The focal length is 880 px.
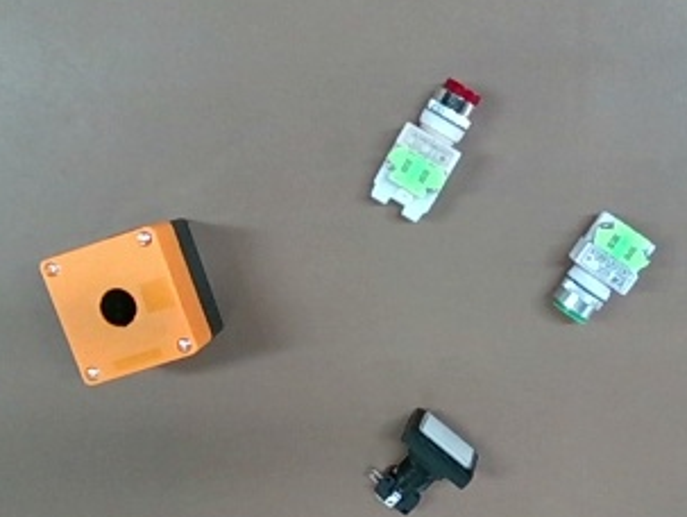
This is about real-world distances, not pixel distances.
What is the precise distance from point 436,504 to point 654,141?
0.876 feet

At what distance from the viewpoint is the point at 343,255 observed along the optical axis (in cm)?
55.0

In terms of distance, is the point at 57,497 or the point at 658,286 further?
the point at 57,497

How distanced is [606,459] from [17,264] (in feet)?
1.302

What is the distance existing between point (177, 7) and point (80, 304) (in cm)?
18.7

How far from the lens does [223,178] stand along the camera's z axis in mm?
552

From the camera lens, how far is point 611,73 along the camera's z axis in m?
0.518

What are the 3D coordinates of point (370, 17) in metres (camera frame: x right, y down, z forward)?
(0.017, -0.143, 0.530)

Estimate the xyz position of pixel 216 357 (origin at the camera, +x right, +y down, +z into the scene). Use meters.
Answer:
(-0.081, 0.064, 0.568)

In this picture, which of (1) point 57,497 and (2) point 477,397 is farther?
(1) point 57,497

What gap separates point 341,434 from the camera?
566 millimetres

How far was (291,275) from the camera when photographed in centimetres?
55.6

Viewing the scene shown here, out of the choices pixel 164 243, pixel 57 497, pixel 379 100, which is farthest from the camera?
pixel 57 497

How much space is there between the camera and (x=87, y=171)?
56.1 centimetres

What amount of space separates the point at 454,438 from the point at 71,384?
0.824 feet

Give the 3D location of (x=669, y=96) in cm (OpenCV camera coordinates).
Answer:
(19.5, -9.6, 51.6)

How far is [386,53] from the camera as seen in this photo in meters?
0.531

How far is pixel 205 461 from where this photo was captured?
22.77 inches

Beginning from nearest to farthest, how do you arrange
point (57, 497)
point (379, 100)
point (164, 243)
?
point (164, 243), point (379, 100), point (57, 497)

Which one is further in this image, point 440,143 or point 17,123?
point 17,123

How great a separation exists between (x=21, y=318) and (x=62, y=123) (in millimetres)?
128

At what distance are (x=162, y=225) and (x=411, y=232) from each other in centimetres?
14.9

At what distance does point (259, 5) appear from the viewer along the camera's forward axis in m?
0.536
